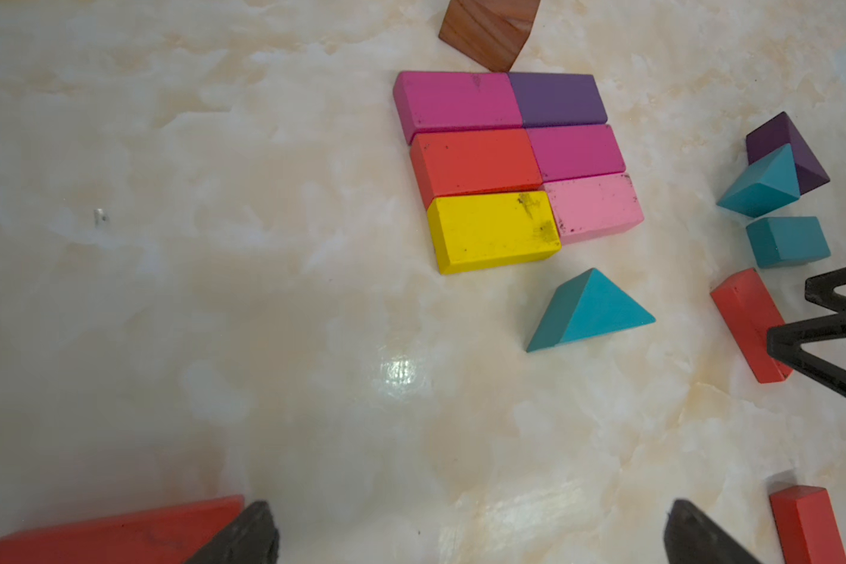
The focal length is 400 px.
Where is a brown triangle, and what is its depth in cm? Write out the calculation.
Pixel: (488, 20)
Endpoints: (449, 4), (530, 30)
Apparent span = √((530 − 449)² + (30 − 4)²) = 85 px
Actual span ≈ 4.3 cm
Depth = focal length × actual span / apparent span = 400 × 4.3 / 85 = 20.2 cm
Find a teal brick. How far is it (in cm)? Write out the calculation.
Pixel: (786, 239)
Endpoints: (785, 217), (791, 265)
Apparent span = √((791 − 785)² + (265 − 217)²) = 48 px
Actual span ≈ 3.2 cm
Depth = focal length × actual span / apparent span = 400 × 3.2 / 48 = 26.7 cm
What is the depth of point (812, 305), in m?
0.287
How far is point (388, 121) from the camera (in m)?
0.194
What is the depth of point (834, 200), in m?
0.336
